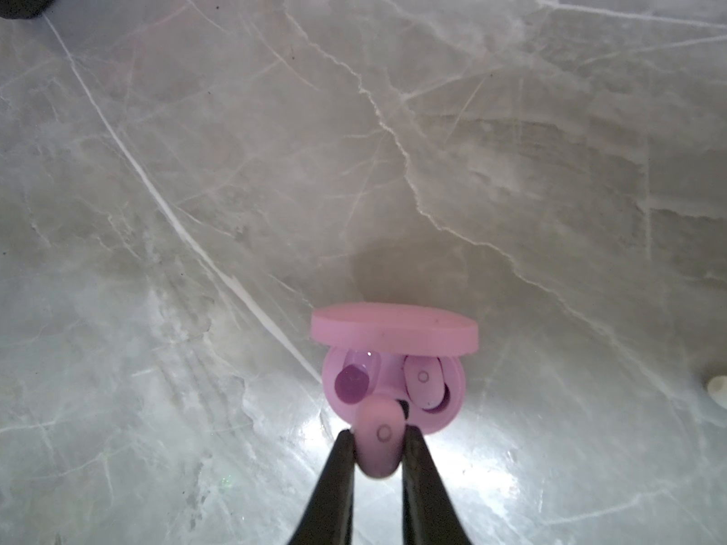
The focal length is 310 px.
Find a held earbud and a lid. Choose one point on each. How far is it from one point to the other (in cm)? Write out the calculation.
Held earbud: pixel (381, 455), depth ≈ 8.4 cm
Lid: pixel (393, 330), depth ≈ 9.1 cm
Offset across the image ≈ 3.1 cm
Depth offset = 9.1 - 8.4 = 0.7 cm
Distance = √(offset across the image² + depth offset²) = √(3.1² + 0.7²) = 3.2 cm
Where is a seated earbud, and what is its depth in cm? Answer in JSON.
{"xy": [424, 386], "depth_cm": 11.8}
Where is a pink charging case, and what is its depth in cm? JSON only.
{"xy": [455, 401], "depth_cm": 12.2}
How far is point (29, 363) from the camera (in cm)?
16.9
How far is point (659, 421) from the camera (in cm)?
13.1
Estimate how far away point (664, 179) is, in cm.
13.2
